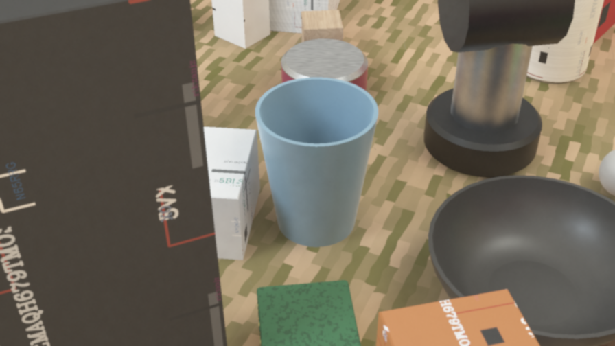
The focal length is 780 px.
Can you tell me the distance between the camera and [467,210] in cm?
59.0

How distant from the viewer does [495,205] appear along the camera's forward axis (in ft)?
1.966

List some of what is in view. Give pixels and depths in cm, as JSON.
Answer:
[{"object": "cup", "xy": [316, 171], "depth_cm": 54.5}, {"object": "bowl", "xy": [532, 253], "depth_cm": 59.2}]

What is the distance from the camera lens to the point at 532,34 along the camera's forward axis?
23.63 inches

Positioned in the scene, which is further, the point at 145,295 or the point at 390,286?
the point at 390,286

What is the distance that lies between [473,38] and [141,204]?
32.4cm

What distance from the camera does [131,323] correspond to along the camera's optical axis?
1.370 ft

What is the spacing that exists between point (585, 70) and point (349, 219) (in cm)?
34.9

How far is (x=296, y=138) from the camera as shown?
2.025ft

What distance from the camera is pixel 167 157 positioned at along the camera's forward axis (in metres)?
0.363

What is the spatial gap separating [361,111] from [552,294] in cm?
19.2

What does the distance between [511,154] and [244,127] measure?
0.245m

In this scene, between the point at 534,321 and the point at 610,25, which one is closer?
the point at 534,321

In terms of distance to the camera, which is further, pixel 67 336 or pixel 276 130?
pixel 276 130

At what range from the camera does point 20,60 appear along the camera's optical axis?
308 millimetres

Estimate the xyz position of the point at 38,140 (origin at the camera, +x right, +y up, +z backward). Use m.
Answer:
(-0.115, 0.014, -0.332)

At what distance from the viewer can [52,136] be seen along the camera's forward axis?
333 millimetres

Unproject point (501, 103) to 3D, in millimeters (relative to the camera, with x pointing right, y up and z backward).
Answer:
(160, 58, -644)
